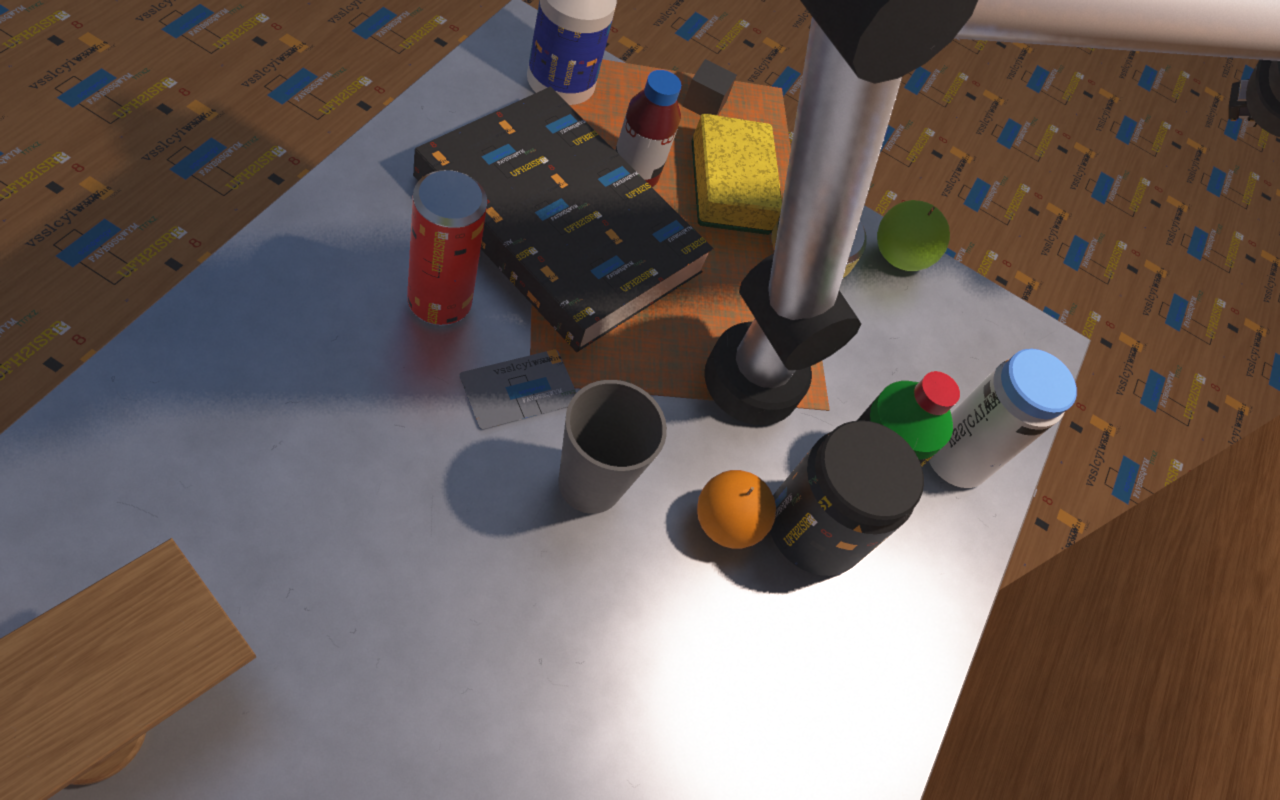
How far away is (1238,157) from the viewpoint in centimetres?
224.3

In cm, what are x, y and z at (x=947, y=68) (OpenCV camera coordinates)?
(66.8, -72.0, 215.8)

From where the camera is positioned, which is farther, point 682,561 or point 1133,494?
point 1133,494

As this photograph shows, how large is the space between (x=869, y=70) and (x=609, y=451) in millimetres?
392

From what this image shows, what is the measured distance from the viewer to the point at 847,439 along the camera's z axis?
717mm

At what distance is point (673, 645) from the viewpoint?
2.383ft

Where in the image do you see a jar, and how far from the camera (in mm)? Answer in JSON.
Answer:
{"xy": [846, 497], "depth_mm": 692}

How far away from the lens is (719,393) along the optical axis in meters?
0.824

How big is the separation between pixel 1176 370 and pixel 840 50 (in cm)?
167.3

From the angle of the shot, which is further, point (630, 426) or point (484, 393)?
point (484, 393)

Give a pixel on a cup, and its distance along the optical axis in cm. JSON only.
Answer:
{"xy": [609, 438], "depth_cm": 76.3}

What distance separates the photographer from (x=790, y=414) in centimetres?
84.5

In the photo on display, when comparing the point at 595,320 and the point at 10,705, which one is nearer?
the point at 10,705

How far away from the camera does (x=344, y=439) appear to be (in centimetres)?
74.7

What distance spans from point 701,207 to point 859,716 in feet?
1.537

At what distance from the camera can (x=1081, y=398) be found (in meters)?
1.767

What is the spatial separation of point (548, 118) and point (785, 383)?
33.1 cm

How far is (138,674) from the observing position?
550mm

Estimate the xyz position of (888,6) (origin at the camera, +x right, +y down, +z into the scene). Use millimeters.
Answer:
(106, -168, 423)
